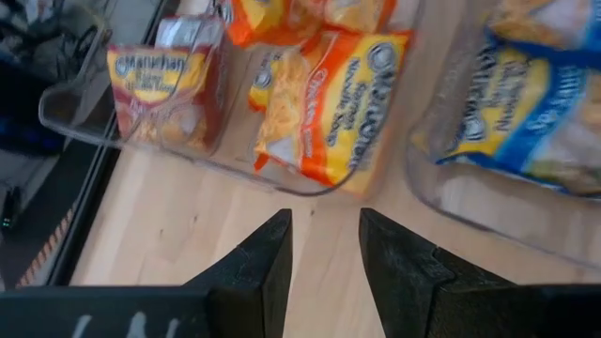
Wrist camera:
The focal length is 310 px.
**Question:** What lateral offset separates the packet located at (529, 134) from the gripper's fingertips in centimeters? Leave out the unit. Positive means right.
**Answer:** +13.3

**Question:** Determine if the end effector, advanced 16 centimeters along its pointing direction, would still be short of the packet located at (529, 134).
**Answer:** No.

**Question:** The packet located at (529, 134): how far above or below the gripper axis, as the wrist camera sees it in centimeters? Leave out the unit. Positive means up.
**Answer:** +1.2

